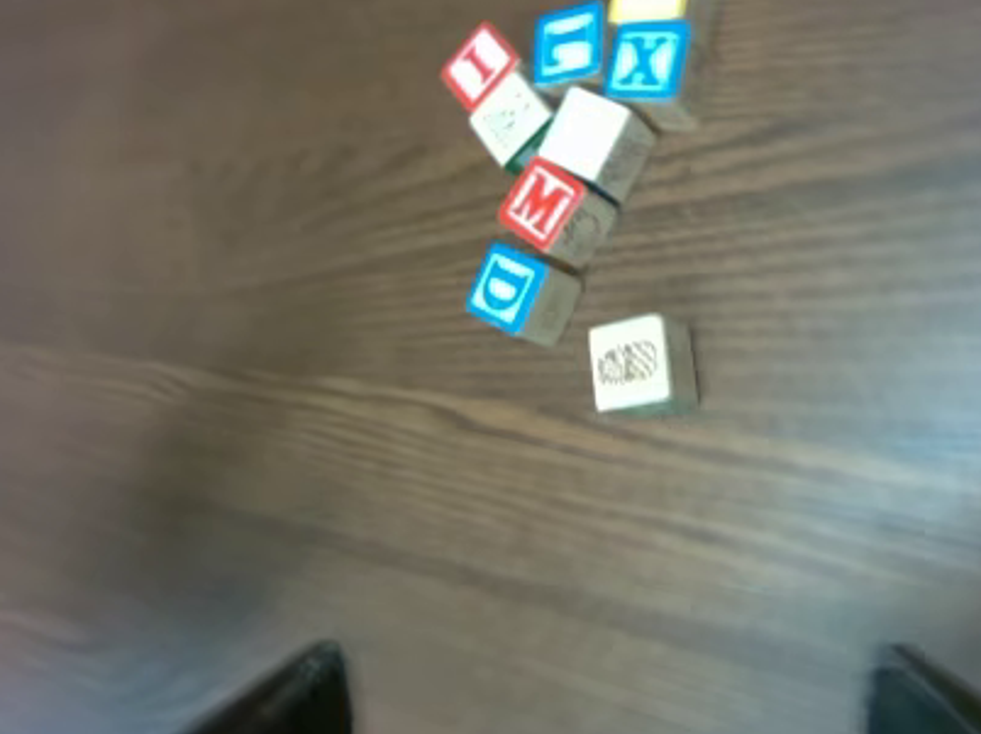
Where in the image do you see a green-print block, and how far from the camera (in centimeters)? (643, 362), 28 centimeters
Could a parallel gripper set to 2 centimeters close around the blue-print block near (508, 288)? No.
